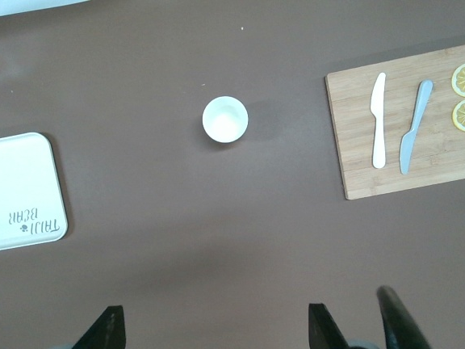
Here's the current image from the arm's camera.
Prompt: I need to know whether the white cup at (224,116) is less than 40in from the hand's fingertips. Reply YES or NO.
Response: YES

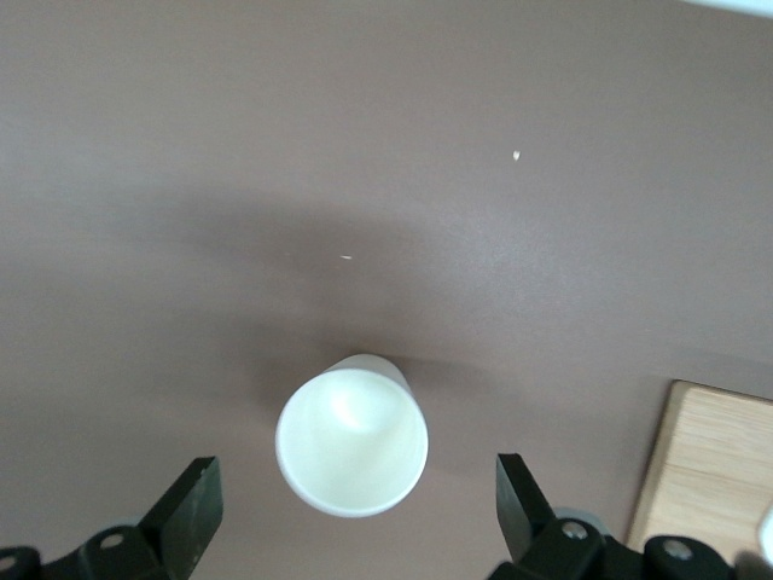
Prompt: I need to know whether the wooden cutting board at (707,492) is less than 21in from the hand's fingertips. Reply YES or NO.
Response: YES

